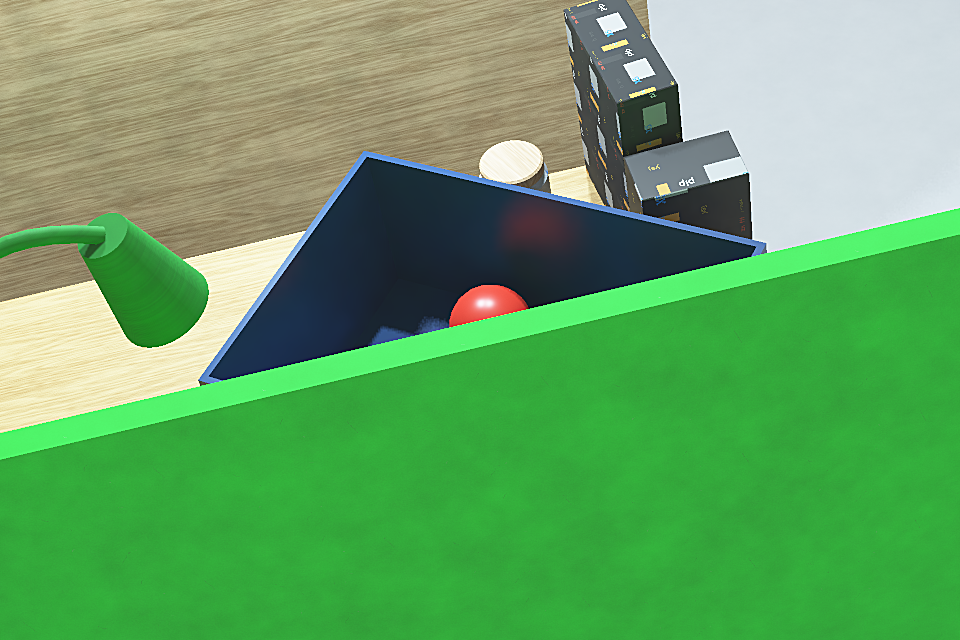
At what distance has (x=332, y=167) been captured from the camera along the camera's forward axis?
227.2 centimetres

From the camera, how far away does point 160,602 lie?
3.717 ft

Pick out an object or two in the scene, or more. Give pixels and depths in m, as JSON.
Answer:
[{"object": "box", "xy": [618, 93], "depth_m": 1.637}]

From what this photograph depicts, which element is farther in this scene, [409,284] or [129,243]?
[409,284]

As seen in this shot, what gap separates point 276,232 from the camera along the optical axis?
233.3 cm

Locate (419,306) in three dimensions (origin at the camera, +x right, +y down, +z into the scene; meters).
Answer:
(-0.060, -0.013, 1.786)

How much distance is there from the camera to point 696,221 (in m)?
1.643

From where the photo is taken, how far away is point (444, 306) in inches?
70.13

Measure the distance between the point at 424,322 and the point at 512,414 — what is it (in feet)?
2.338

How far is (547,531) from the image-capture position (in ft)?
3.779

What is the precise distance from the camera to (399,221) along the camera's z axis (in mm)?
1746

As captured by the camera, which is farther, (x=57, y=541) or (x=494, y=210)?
(x=494, y=210)

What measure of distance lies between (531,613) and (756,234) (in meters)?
1.715

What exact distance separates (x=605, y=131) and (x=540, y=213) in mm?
132

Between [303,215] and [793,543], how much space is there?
122.7cm

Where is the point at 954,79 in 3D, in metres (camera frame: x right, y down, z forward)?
(0.797, -0.404, 3.023)

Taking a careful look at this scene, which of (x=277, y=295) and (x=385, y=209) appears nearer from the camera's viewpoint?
(x=277, y=295)

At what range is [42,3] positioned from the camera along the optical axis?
202.5 centimetres
